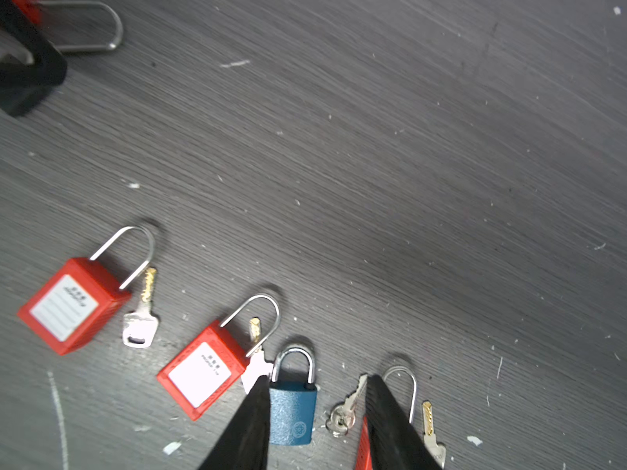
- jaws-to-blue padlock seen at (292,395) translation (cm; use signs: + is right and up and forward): (-1.8, -8.7, 5.6)
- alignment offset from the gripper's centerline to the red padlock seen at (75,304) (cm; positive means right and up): (-15.5, -2.4)
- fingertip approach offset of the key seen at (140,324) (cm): 8.3
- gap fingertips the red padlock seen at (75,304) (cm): 17.3
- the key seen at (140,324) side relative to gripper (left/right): left
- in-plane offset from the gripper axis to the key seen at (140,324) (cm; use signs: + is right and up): (-12.7, -4.9)
